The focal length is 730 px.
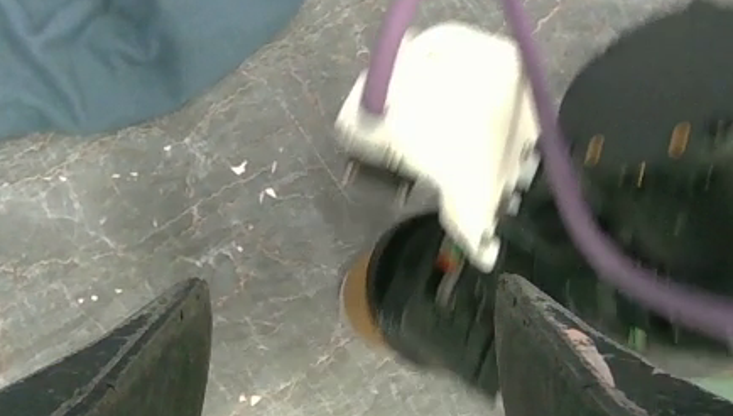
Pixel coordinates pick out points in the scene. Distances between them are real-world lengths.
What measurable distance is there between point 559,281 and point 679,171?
94 millimetres

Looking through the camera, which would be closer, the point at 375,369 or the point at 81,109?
the point at 81,109

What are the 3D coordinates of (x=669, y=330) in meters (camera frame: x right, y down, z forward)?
(0.096, 0.039, 0.233)

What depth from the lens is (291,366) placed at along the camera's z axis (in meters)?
0.448

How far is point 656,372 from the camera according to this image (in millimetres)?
95

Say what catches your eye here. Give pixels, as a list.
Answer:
- held cup (362, 298)

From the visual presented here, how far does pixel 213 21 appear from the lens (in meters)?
0.446

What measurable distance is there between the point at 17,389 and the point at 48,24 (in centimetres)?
37.7

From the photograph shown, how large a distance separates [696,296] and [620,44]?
0.247ft

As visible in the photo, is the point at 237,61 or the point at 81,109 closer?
the point at 81,109

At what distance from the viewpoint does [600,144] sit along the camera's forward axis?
7.17 inches

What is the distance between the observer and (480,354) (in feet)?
0.908

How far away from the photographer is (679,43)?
0.595 ft

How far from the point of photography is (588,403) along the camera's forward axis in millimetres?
89

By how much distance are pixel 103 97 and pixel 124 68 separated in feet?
0.070

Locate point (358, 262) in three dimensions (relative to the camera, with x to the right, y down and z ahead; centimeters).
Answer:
(-0.5, 3.6, 47.6)

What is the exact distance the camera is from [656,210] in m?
0.186

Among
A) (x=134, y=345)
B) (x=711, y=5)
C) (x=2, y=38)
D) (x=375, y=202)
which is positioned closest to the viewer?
(x=134, y=345)
